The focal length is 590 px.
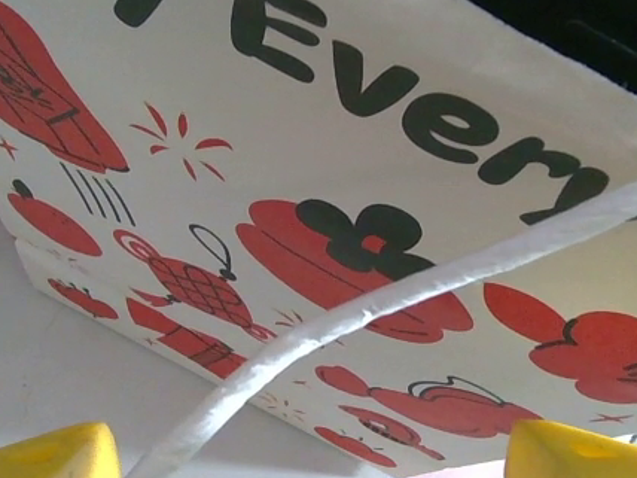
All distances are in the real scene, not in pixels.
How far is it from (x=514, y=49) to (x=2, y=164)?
0.522 feet

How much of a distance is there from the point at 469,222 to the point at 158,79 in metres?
0.062

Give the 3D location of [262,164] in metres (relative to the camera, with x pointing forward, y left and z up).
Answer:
(0.115, 0.011, 0.015)

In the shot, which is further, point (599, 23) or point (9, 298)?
point (9, 298)

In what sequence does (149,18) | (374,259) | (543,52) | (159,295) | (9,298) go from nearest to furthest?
(543,52) < (149,18) < (374,259) < (159,295) < (9,298)

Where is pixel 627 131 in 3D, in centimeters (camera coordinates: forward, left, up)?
(7.5, -3.9, 1.4)

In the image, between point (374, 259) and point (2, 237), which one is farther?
point (2, 237)

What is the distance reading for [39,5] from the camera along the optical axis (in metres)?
0.104

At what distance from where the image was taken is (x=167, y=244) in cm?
17.0

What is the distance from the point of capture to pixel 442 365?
155 millimetres

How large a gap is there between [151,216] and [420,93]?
0.321 feet

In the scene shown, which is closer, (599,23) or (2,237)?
(599,23)

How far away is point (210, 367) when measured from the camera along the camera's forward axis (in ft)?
0.868

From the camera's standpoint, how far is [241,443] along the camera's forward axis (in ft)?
0.954

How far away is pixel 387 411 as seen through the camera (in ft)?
0.677

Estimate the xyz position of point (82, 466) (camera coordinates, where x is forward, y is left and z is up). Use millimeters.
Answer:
(80, 33, -32)

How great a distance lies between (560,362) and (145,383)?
218 mm

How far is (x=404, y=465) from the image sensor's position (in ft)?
0.857

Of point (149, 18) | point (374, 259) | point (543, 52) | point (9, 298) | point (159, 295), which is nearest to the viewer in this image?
point (543, 52)

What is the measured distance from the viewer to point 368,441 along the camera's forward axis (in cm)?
25.2

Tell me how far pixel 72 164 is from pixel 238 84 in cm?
7.5

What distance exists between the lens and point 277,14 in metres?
0.084
